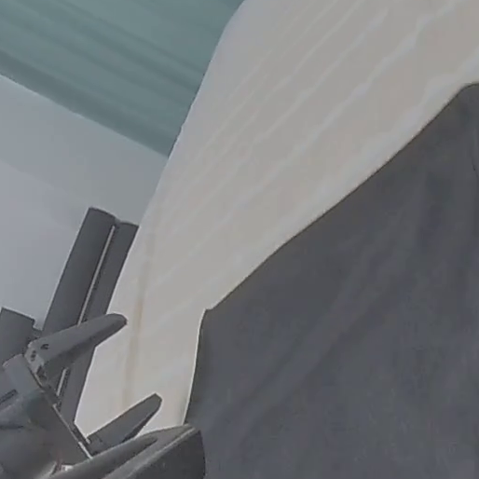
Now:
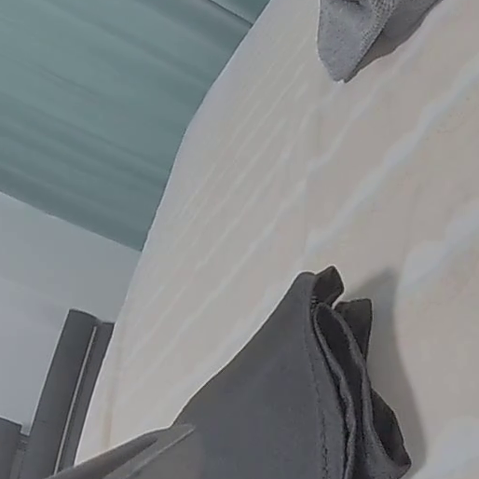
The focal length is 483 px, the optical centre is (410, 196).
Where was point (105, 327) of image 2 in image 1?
[126, 227]
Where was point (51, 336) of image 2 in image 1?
[68, 235]
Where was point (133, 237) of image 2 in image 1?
[161, 139]
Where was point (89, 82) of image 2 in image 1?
out of view
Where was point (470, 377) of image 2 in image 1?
out of view
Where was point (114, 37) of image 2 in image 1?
out of view
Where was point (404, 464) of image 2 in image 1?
out of view
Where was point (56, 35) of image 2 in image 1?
out of view
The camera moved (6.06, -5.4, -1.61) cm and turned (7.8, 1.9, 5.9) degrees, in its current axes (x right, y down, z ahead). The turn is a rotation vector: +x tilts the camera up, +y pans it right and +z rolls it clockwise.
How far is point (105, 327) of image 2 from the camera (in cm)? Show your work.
Same point in image 1: (126, 227)
Lens distortion: too large to triangulate
Depth by eye: about 220.9 cm
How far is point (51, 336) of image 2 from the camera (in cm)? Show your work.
Same point in image 1: (68, 235)
Lens distortion: too large to triangulate
Depth by eye: about 207.6 cm
